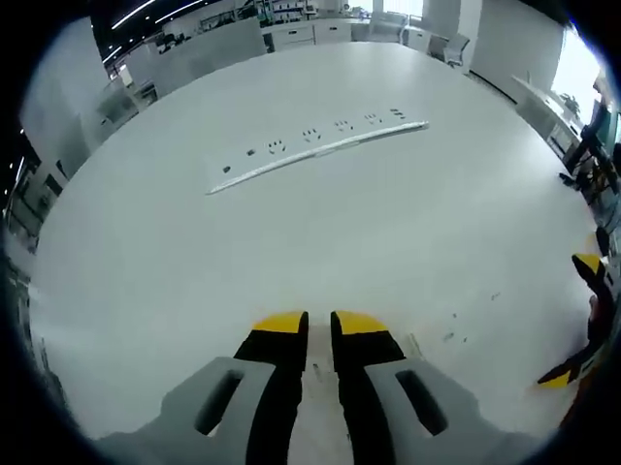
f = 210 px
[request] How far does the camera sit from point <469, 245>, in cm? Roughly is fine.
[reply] approx. 13 centimetres
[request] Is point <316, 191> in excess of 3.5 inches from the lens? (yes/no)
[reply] yes
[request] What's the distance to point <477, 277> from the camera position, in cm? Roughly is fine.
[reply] approx. 11 centimetres
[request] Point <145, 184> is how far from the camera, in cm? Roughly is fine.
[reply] approx. 21 centimetres
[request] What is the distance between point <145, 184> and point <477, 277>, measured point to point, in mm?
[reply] approx. 380 millimetres
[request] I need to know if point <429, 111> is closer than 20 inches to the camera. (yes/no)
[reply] yes
